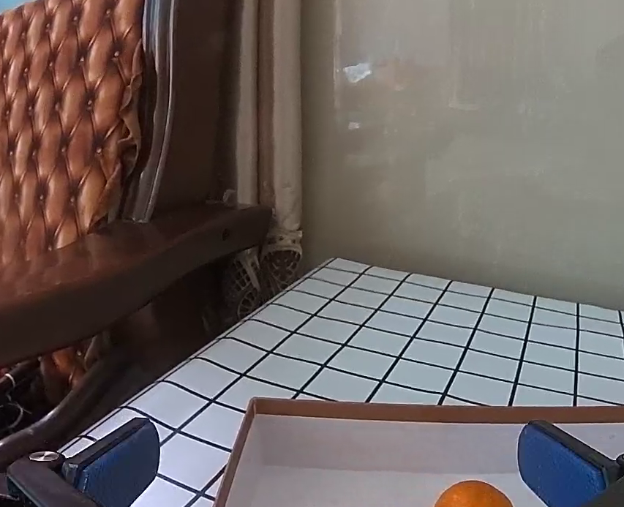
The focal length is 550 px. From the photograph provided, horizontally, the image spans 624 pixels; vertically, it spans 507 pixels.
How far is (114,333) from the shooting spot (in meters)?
0.54

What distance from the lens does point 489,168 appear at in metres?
0.58

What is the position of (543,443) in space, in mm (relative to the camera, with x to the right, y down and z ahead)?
(55, 45, 116)

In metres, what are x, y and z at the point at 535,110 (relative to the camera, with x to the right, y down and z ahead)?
(0.237, -0.156, 0.539)

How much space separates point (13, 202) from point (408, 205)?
0.47 meters

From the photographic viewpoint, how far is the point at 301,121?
0.66 meters

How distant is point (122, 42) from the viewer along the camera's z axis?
1.732ft

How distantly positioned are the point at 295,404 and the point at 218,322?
1.116ft

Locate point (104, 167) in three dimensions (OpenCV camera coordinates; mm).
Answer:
(-213, -90, 531)

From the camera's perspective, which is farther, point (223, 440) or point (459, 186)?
point (459, 186)

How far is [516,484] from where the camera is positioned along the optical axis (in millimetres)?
271

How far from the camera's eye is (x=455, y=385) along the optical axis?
0.38 metres

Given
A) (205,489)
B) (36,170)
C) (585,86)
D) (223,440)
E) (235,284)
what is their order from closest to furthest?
(205,489) → (223,440) → (585,86) → (36,170) → (235,284)

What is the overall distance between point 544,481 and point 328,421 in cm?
17.7

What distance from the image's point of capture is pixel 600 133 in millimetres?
512

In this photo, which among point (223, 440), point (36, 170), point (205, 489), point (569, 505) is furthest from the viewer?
point (36, 170)

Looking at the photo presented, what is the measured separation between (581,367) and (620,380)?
0.04 metres

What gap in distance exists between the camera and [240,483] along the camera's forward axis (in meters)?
0.24

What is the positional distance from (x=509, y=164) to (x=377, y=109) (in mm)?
165

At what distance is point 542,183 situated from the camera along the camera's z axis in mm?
554

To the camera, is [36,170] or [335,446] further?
[36,170]

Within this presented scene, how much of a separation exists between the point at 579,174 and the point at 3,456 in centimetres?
61.9

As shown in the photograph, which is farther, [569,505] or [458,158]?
[458,158]
